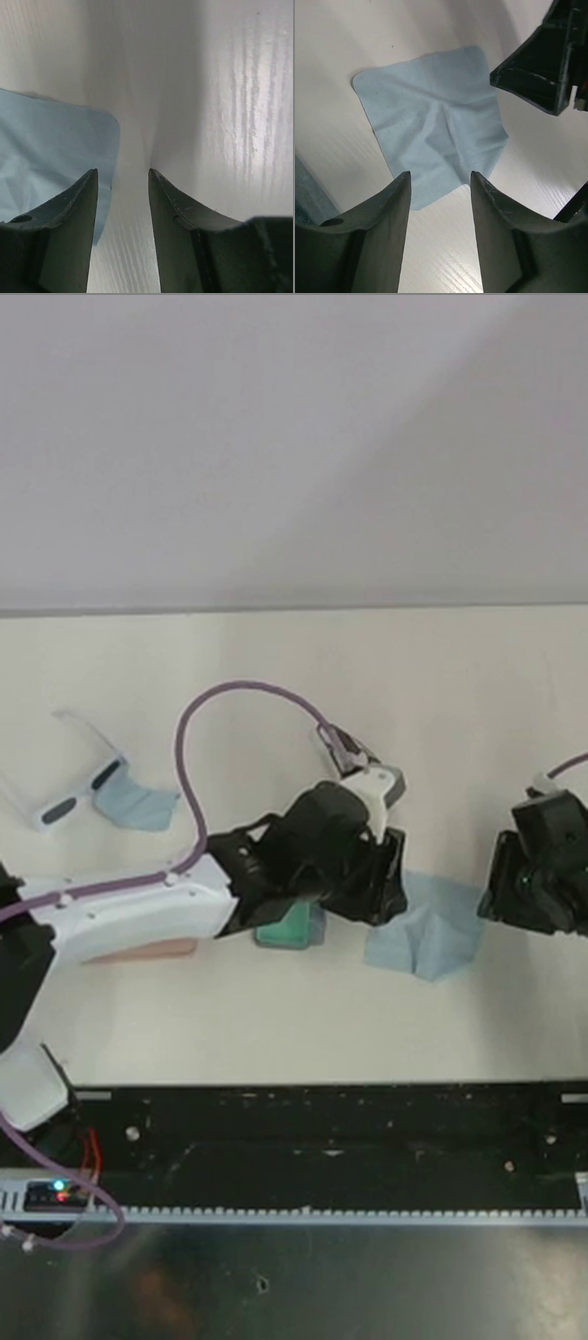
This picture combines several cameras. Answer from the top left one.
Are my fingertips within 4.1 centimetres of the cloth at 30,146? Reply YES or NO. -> NO
